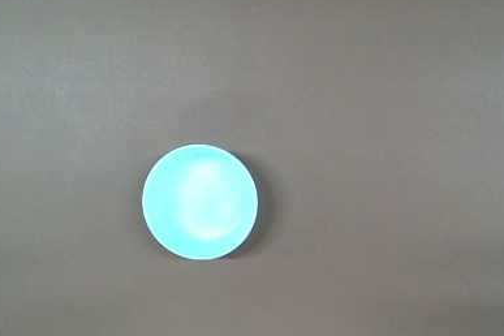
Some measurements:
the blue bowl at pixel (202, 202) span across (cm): 12
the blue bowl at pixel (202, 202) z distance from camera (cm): 55
